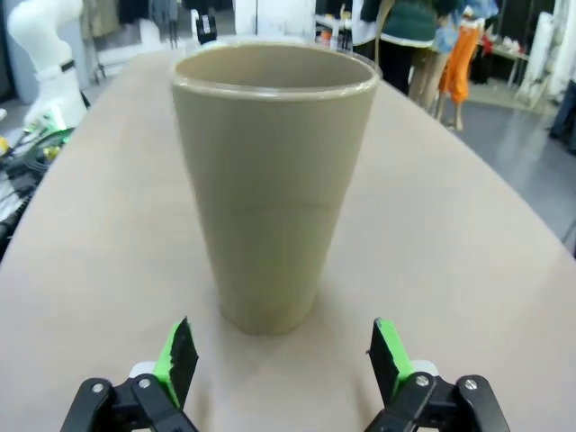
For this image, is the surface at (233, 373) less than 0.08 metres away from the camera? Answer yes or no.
no
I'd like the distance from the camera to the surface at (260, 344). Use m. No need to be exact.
0.20 metres
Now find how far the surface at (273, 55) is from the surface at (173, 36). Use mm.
4034 millimetres
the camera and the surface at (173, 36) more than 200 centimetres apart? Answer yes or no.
yes
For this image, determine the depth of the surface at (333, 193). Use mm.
134 millimetres
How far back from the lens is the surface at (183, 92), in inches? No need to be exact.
4 inches
